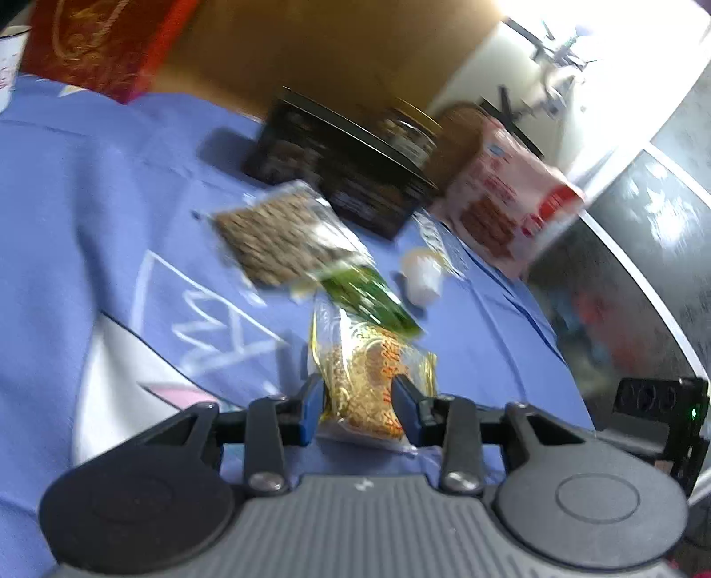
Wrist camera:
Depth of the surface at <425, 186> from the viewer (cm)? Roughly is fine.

The surface at <425, 186> sits about 35 cm away.

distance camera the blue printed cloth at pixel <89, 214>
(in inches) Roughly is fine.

The depth is 6 in.

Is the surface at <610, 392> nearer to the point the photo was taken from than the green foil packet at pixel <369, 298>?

no

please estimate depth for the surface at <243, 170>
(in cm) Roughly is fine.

The camera is 30 cm from the surface at <243, 170>.

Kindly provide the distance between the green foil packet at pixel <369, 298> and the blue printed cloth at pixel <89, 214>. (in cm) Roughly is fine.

About 21 cm.

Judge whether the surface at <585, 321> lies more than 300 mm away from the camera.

yes

